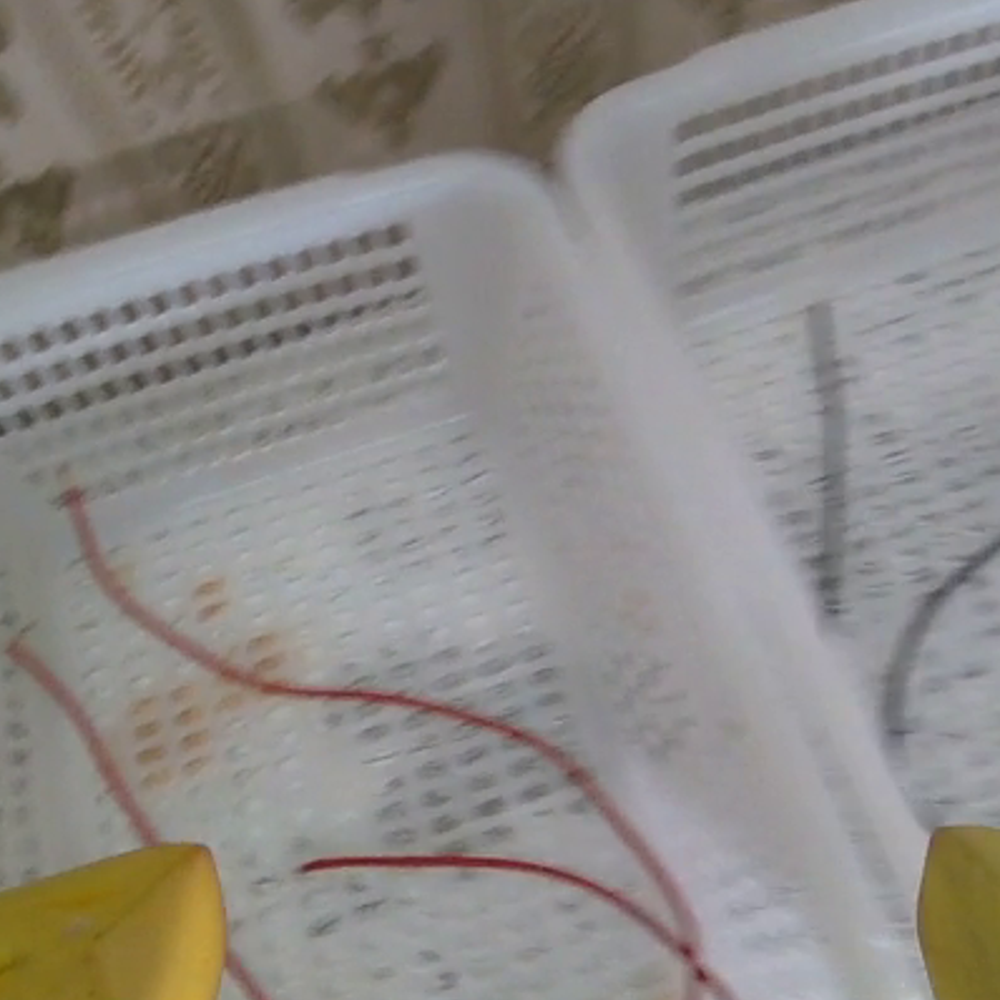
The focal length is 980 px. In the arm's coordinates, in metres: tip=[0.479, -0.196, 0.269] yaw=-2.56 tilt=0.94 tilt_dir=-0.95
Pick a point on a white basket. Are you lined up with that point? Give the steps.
White basket: at (903, 209)
Where the gripper would land if it went straight down: (606, 990)
Gap right in the picture ~ 0.136 m
Gap up in the picture ~ 0.298 m
Picture right, in the arm's axes = (cos(yaw), sin(yaw)) = (cos(-2.56), sin(-2.56)) = (-0.836, -0.549)
Picture up, in the arm's axes = (-sin(yaw), cos(yaw)) = (0.549, -0.836)
Move = gap right * picture right + gap up * picture up = 0.136 * (-0.836, -0.549) + 0.298 * (0.549, -0.836) = (0.050, -0.324) m
Target = tip + move = (0.479, -0.196) + (0.050, -0.324) = (0.529, -0.520) m
Distance to move = sqrt(0.050**2 + (-0.324)**2) = 0.328 m
Lined up (within 0.02 m)? 0.328 >= 0.02, so no
